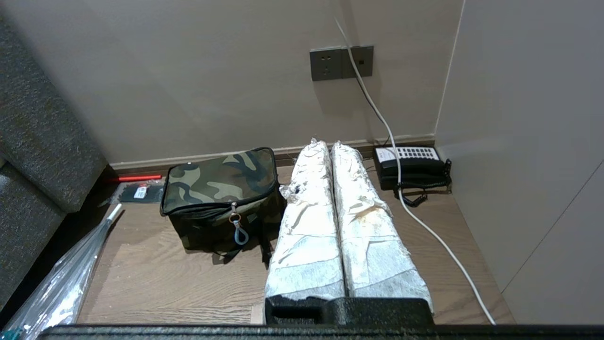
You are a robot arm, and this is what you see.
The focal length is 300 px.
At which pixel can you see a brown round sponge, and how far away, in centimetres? brown round sponge not found
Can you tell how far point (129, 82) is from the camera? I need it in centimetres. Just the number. 88.4
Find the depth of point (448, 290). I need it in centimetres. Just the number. 72.5
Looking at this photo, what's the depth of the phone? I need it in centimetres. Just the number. 93.0
